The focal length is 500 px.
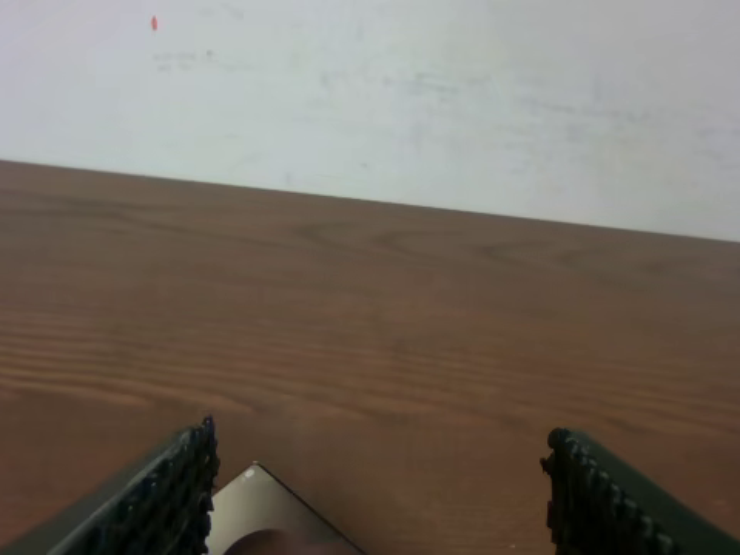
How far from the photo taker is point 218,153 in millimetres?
587

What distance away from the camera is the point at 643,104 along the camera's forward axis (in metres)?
0.568

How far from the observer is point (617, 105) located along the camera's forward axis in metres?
0.568

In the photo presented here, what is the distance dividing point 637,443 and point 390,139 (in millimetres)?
405

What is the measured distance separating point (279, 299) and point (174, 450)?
33.8 centimetres

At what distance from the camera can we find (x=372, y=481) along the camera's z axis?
281 millimetres

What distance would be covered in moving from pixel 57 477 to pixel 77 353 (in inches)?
3.88

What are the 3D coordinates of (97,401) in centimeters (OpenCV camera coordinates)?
(-16.3, 7.5, 30.8)

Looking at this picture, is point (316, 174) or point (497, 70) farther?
point (316, 174)

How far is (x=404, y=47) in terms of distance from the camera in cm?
53.2

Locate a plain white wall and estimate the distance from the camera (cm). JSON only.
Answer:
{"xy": [517, 93], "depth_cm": 56.0}

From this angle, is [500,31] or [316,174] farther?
[316,174]

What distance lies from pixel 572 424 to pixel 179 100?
505 mm

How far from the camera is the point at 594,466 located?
0.076m

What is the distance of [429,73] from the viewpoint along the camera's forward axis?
547 mm

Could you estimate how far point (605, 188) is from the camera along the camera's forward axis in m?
0.623

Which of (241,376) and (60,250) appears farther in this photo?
(60,250)

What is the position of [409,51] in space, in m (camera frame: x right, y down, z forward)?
(0.043, -0.242, 0.534)
